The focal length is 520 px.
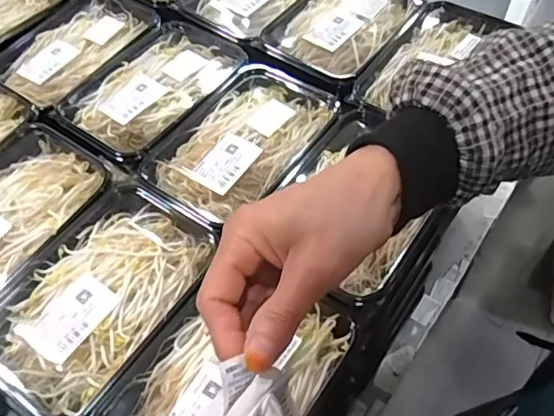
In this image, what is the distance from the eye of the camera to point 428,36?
55.8cm

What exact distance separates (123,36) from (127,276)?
325mm

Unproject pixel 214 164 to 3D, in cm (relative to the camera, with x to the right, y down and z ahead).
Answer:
(-5.6, -3.9, 47.1)

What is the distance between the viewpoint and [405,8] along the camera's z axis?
0.611m

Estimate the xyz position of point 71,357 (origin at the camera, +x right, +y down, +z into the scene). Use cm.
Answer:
(-14.9, 10.8, 38.2)

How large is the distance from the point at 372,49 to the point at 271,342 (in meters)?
0.407

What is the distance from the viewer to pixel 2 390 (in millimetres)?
375

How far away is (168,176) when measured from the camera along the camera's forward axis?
0.485 meters

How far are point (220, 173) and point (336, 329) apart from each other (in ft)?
0.559

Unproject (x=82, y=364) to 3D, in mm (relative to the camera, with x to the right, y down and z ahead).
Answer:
(-140, 112, 381)

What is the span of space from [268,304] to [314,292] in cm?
2.3

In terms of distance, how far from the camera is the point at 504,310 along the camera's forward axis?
1.578m

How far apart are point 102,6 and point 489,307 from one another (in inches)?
54.66

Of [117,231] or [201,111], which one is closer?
[117,231]

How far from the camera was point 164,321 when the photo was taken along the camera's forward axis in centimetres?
38.9

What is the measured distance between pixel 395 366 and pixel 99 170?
0.434 meters

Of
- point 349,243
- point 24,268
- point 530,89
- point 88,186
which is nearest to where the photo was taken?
point 349,243

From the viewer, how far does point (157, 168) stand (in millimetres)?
488

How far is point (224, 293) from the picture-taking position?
25.8 centimetres

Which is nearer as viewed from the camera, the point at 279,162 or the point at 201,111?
the point at 279,162

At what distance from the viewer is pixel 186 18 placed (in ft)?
1.961

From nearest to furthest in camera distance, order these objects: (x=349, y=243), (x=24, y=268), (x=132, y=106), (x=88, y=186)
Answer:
(x=349, y=243)
(x=24, y=268)
(x=88, y=186)
(x=132, y=106)

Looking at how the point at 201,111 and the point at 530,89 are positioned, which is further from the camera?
the point at 201,111
